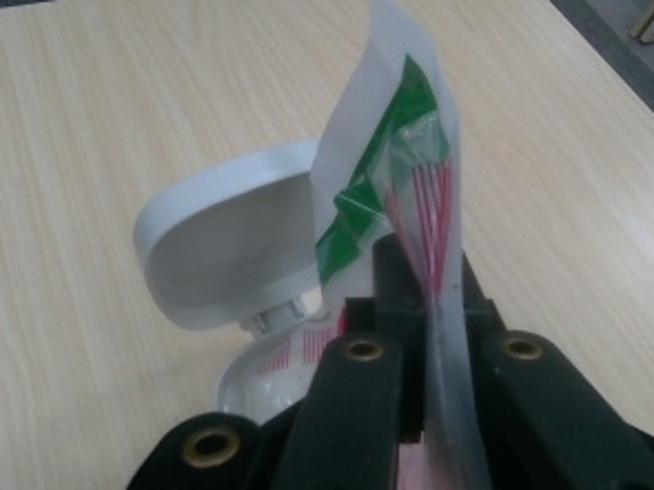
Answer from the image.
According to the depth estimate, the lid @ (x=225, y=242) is 14 cm from the camera.
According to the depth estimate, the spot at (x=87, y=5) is 40 cm from the camera.
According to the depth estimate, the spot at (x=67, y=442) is 26 cm from the camera.
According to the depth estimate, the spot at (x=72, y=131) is 35 cm from the camera.
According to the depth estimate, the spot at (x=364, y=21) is 43 cm from the camera.
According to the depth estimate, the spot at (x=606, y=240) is 34 cm from the camera.
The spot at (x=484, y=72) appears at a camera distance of 41 cm.
